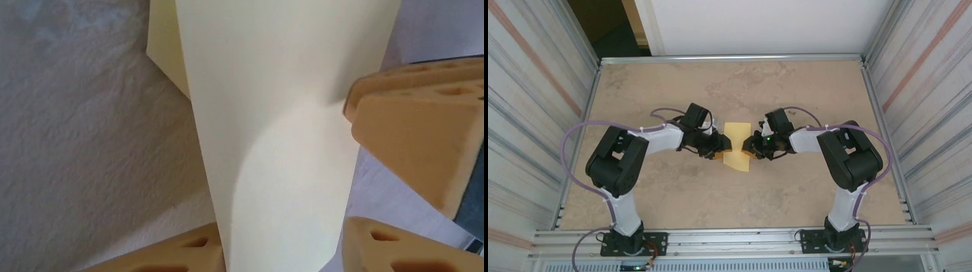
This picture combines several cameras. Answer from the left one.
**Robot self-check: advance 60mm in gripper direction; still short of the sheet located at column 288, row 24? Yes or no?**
no

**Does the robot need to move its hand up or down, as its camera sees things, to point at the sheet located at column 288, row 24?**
In this camera frame, the fingers aim at the sheet located at column 288, row 24 once they move up.

